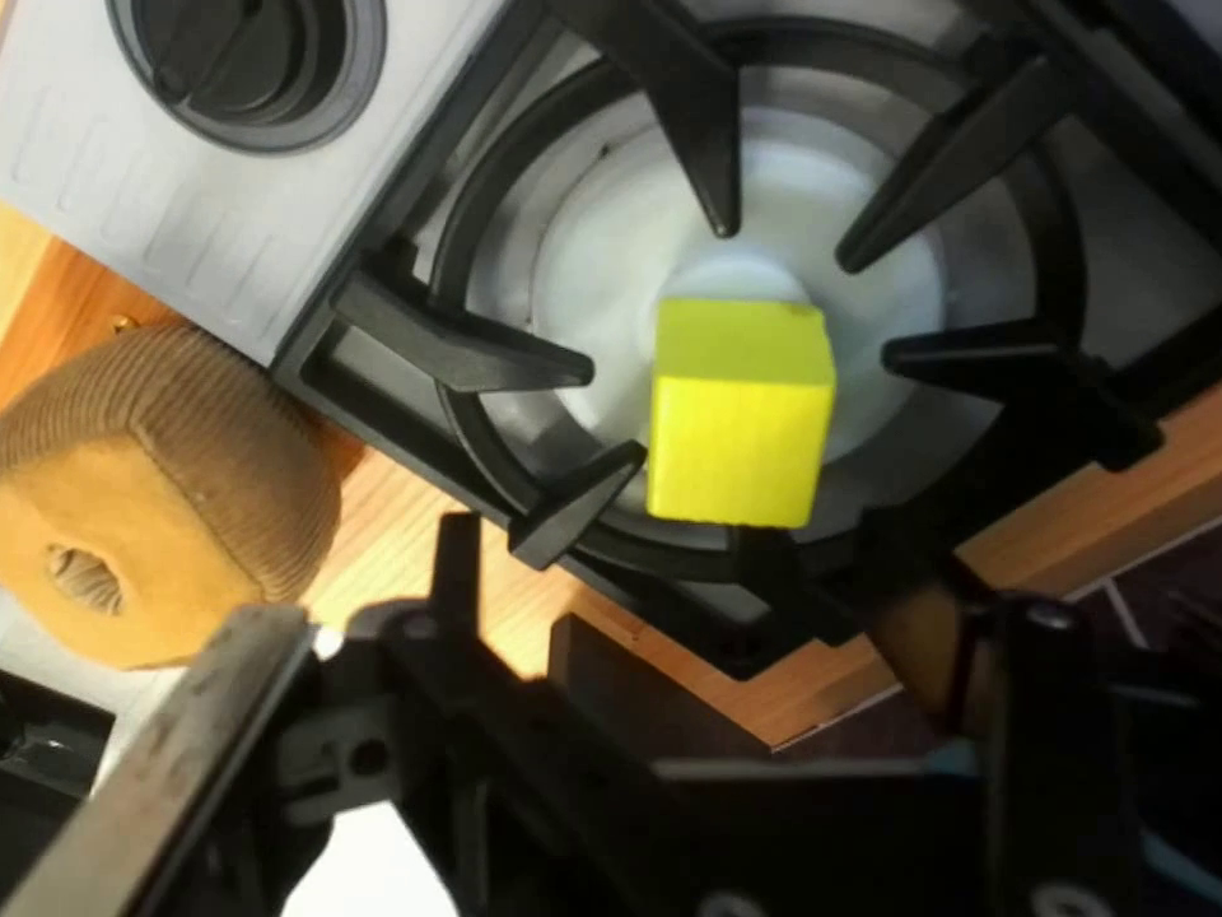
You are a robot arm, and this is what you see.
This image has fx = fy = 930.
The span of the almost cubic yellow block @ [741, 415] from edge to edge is 2.8 cm.
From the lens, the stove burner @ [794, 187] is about 15.3 cm away.
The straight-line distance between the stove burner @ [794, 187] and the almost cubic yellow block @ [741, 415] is 3.9 cm.
